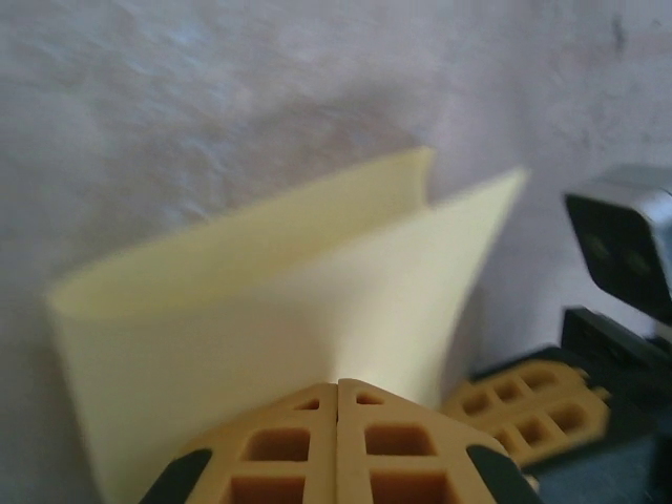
> In this image, is the spot at [221, 378] over 0.12 m away from the camera? (Y/N)
N
> Work out how far the spot at [622, 28] is from the camera's viewpoint. Answer in a sentence.
The spot at [622, 28] has a depth from the camera of 0.24 m.
> As seen in the photo, which lies farther from the camera: the spot at [421, 450] or the spot at [644, 196]? Answer in a sentence.
Comparing the spot at [644, 196] and the spot at [421, 450], the more distant object is the spot at [644, 196].
> I'd like the distance from the camera to the spot at [300, 64]. Answer in a sentence.
The distance from the camera to the spot at [300, 64] is 0.08 m.
> Taking depth into account, what's the distance between the spot at [333, 87] and the spot at [644, 196]? Answer in a sentence.
Between the spot at [333, 87] and the spot at [644, 196], the distance is 0.09 m.
> What's the z-distance of the spot at [522, 428] from the camera? Answer in a sentence.
The z-distance from the camera to the spot at [522, 428] is 0.13 m.
> Guess how far the spot at [333, 87] is from the lens. Answer in a sentence.
The estimated depth of the spot at [333, 87] from the camera is 0.09 m.
